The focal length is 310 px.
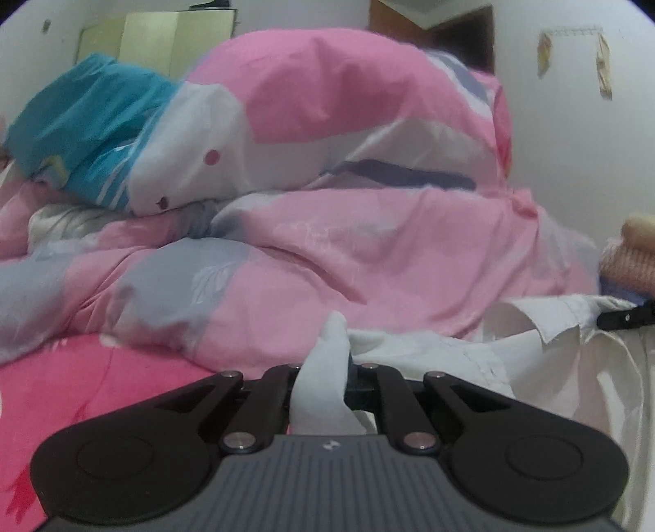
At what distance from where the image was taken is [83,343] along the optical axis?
24.7 centimetres

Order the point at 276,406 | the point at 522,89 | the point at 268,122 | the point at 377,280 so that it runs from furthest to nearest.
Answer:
the point at 522,89 > the point at 268,122 > the point at 377,280 > the point at 276,406

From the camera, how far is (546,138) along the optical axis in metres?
1.20

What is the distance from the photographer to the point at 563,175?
3.745 feet

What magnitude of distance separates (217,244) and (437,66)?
0.40 m

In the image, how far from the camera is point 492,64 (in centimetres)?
138.3

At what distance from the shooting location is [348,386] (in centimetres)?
10.0

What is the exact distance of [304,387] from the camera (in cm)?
9.6

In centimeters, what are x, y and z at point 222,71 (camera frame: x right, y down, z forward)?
(-13.8, -27.0, 31.1)

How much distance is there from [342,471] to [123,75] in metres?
0.52

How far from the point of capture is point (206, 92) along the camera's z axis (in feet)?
1.03

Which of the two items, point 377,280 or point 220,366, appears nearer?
point 220,366

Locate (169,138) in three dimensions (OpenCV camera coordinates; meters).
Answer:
(-0.198, -0.177, 0.313)

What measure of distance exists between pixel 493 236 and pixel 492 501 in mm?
347

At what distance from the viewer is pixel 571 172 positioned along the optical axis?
1095 mm

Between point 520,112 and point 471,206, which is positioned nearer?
point 471,206

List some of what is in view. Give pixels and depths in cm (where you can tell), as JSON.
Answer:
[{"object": "heaped pink-and-grey duvet", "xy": [368, 266], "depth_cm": 32.0}, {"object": "white shirt", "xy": [430, 351]}, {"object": "collar", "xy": [544, 327]}]

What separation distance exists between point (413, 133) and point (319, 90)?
0.14m
